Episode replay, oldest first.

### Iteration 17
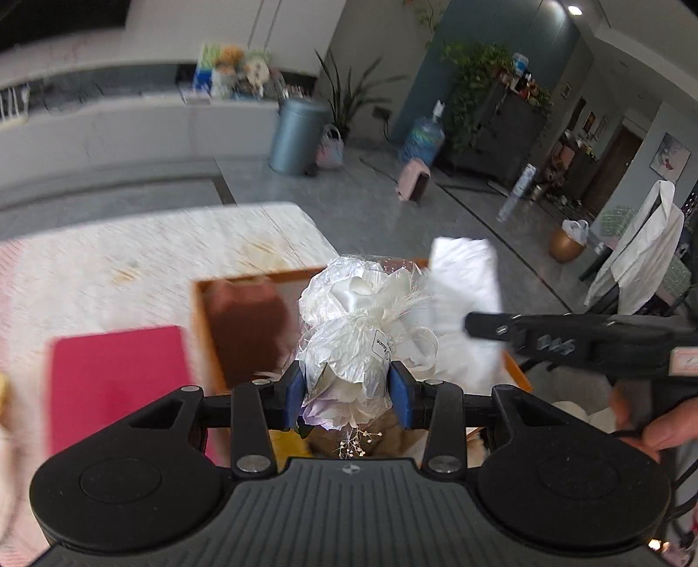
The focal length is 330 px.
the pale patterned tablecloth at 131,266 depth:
0.37 m

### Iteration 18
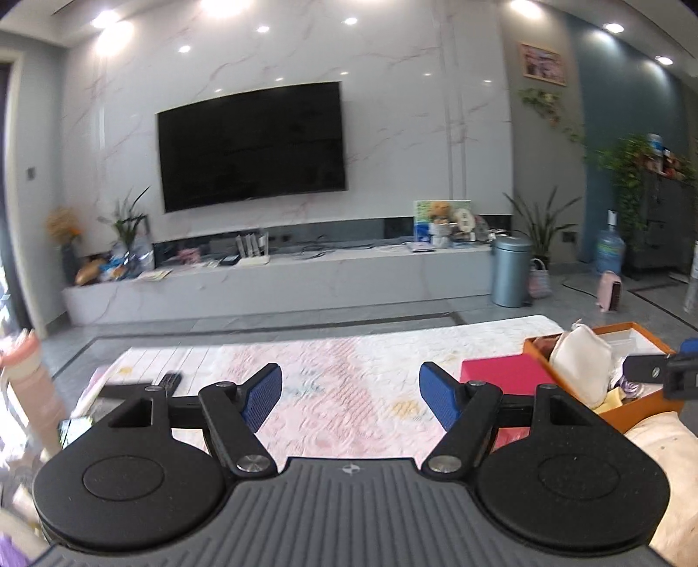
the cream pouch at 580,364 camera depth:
0.41 m
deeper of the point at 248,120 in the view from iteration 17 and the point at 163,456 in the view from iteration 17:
the point at 248,120 in the view from iteration 17
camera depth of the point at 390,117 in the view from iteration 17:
2.20 m
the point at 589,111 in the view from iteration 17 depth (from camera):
2.90 m
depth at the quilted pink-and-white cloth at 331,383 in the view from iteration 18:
0.60 m
